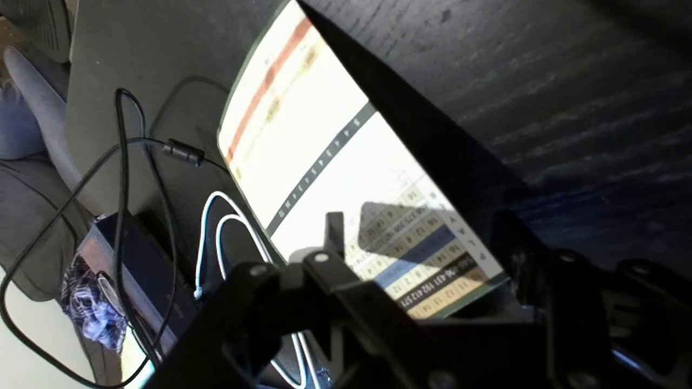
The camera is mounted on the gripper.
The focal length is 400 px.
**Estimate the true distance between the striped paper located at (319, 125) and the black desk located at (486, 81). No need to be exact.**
My estimate is 7 centimetres.

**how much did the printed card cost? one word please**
unknown

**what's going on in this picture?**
a printed card with coloured bands and rows of numbers lies on a dark table with some cables beside it, and a dark gripper is in the foreground.

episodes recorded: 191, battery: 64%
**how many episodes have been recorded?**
191 episodes have been recorded.

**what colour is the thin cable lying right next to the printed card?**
white

